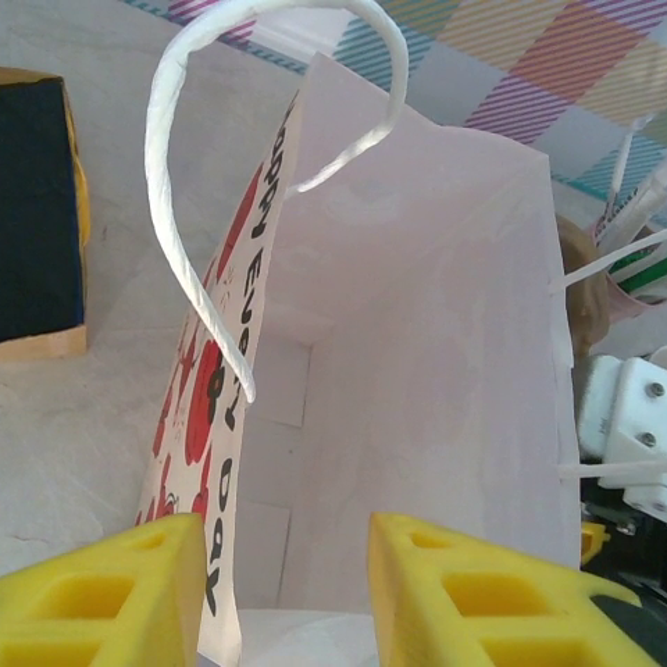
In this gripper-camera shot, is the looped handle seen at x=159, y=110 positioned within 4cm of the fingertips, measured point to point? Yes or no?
No.
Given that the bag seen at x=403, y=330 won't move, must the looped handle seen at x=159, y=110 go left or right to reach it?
Right.
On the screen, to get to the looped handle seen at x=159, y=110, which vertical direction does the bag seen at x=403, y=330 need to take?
Up.
